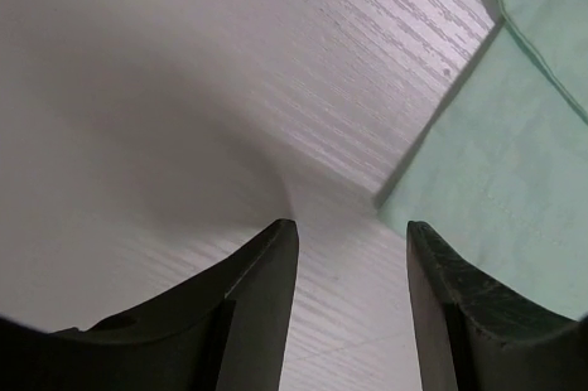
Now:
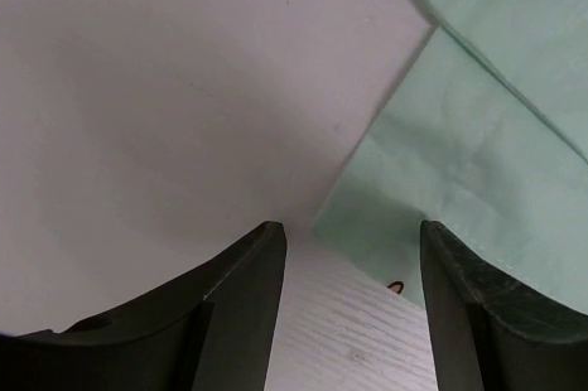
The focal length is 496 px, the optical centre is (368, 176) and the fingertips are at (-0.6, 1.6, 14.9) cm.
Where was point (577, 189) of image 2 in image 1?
out of view
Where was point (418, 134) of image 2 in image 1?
[474, 124]
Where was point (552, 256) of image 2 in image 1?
[562, 217]
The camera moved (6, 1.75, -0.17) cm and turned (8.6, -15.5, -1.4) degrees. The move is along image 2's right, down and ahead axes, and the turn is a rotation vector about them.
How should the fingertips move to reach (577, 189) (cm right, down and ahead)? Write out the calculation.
In image 1: out of view, so can't triangulate
Depth by eye ≈ 14.8 cm
Right of the camera = (x − centre x) × depth / focal length = (577 − 368) × 14.8 / 496 = 6.2 cm
Down from the camera = (y − centre y) × depth / focal length = (189 − 176) × 14.8 / 496 = 0.4 cm
From the fingertips = (right, down, depth) − fingertips = (6.2, 0.4, 14.8) − (-0.6, 1.6, 14.9) = (6.8, -1.2, -0.1) cm
Between the fingers? no
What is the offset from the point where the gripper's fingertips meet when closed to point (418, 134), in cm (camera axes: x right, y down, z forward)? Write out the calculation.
In image 1: (474, 124)
Lens distortion: small
Corrected for the turn = (474, 124) rotated by (-8.6, 15.5, 1.4) degrees = (627, 202)
Disparity in x = 627 − 418 = 209 px
Pixels from centre = 627 − 368 = 259 px
Depth = (focal length × move right − pixels from centre × move ahead) / disparity = (496 × 6 − 259 × (-0.17)) / 209 = (2976 − (-44.03)) / 209 = 3020.03 / 209 = 14.4 cm
Right of the camera = (x − centre x) × depth / focal length = (418 − 368) × 14.4 / 496 = 1.5 cm
Down from the camera = (y − centre y) × depth / focal length = (134 − 176) × 14.4 / 496 = -1.2 cm
From the fingertips = (right, down, depth) − fingertips = (1.5, -1.2, 14.4) − (-0.6, 1.6, 14.9) = (2.1, -2.8, -0.5) cm
Between the fingers? no
